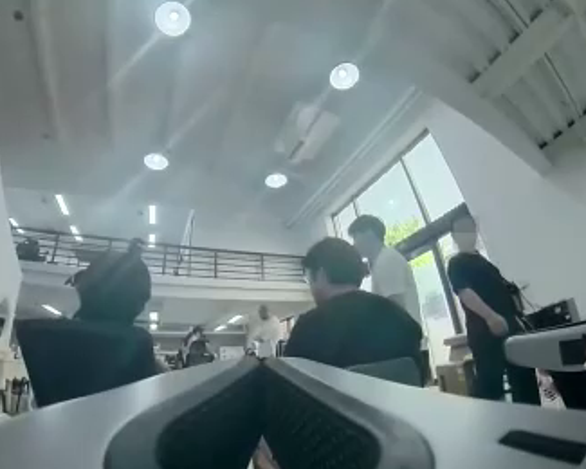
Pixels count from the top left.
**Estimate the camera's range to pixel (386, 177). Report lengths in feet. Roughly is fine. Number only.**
18

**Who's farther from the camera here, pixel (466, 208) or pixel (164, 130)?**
pixel (164, 130)

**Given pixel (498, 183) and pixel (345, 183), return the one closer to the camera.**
pixel (498, 183)

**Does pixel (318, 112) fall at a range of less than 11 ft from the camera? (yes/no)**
No.

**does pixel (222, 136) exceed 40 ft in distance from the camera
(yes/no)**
No.

